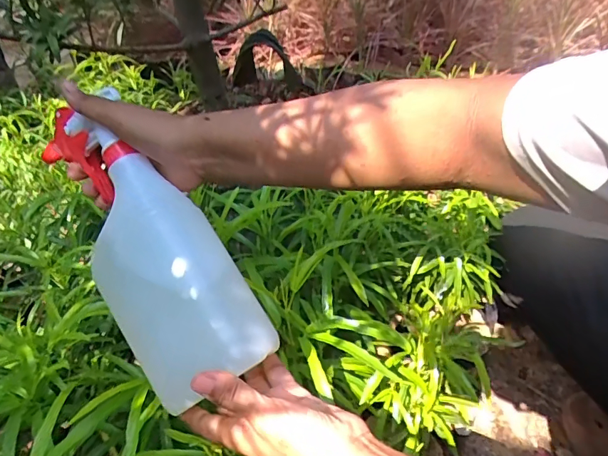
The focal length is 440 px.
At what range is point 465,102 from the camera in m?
0.320

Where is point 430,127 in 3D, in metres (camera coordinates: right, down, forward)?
(0.093, -0.074, 0.325)

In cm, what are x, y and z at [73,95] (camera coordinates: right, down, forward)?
(-18.4, -10.6, 35.4)

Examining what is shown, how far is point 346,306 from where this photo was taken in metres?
0.525

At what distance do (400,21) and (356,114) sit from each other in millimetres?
1554

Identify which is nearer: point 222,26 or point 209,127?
point 209,127

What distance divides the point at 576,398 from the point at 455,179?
1.722 feet

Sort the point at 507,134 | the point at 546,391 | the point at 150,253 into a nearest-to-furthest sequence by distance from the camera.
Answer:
1. the point at 507,134
2. the point at 150,253
3. the point at 546,391

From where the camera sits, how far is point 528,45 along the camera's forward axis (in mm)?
1485

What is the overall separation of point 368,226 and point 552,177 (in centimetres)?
31.3

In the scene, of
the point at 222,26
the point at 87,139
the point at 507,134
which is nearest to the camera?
the point at 507,134

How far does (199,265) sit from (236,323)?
0.167ft

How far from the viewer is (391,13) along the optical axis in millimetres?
1610

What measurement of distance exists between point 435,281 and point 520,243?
12.6cm

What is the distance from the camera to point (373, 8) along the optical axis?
1.618 metres

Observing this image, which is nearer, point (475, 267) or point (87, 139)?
point (87, 139)

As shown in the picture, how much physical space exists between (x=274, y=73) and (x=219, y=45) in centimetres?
24.8

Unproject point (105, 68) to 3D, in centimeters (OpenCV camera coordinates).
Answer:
(-51.6, -41.7, 115.6)

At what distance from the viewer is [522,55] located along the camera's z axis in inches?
58.42

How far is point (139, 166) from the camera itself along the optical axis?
14.01 inches

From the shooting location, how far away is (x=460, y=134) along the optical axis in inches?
12.93

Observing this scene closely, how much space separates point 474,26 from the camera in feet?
4.759
